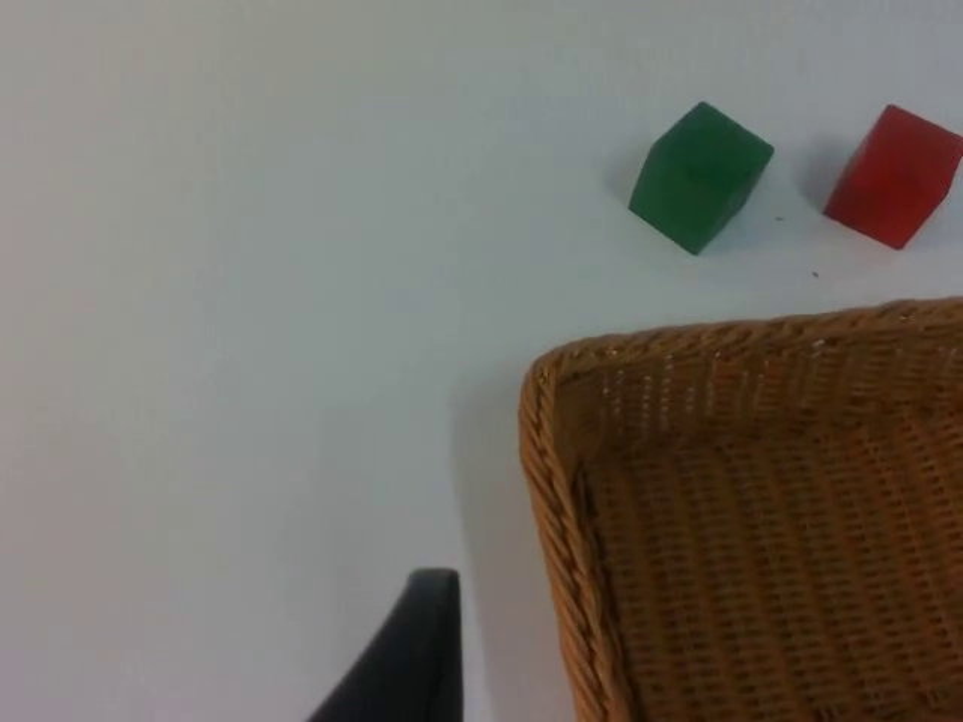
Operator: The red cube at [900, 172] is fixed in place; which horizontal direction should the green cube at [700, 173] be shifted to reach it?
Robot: right
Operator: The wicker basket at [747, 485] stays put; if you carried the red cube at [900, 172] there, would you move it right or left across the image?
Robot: left
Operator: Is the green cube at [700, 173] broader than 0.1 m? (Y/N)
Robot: N
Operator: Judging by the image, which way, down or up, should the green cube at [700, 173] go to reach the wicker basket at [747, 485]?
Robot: down
